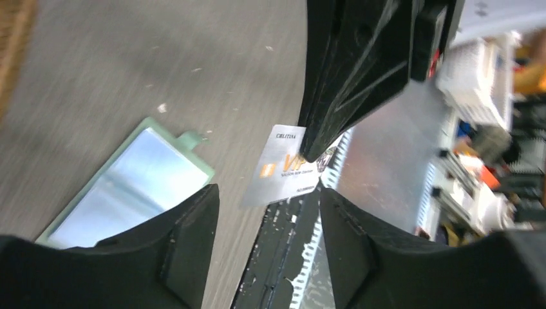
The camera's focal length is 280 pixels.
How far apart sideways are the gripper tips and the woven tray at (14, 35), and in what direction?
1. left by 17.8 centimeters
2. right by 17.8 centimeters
1

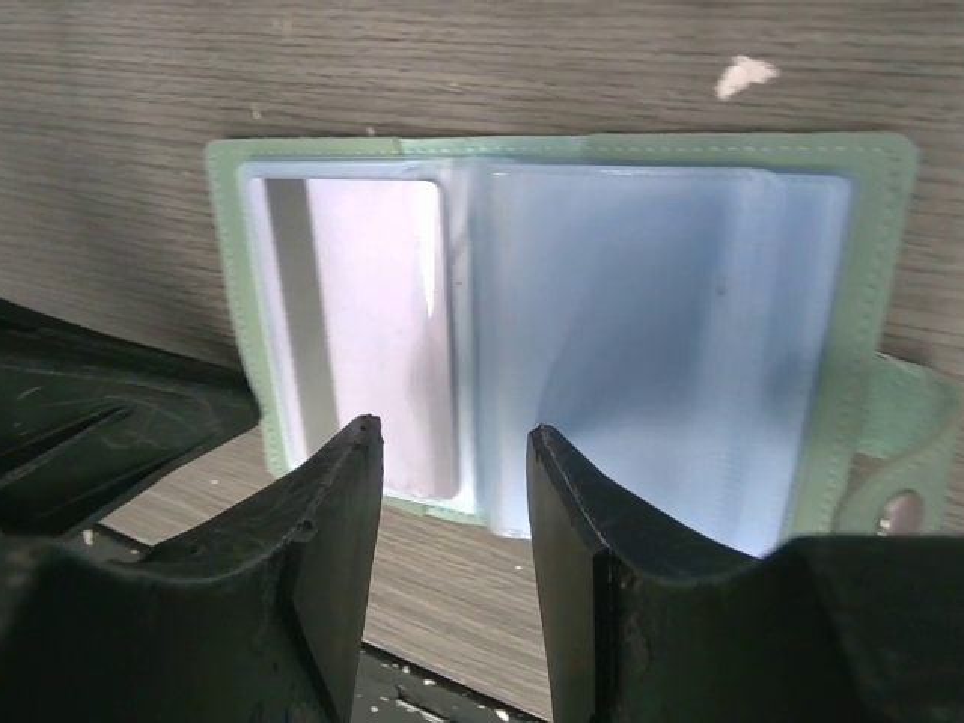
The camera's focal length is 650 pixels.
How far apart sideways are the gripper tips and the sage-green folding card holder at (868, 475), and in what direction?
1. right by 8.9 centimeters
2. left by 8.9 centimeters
1

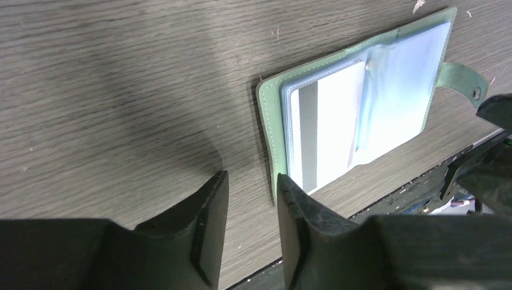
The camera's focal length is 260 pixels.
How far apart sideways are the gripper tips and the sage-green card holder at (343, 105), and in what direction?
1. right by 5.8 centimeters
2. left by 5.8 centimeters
1

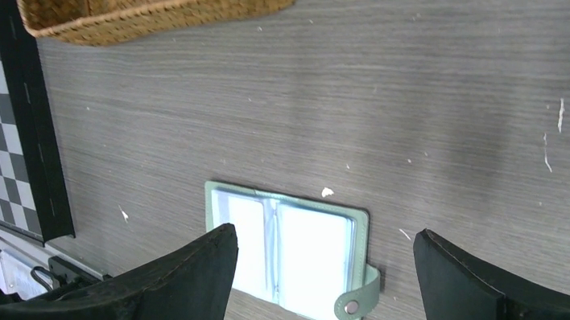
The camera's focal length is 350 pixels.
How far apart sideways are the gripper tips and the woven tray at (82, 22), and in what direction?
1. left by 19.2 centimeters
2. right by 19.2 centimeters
1

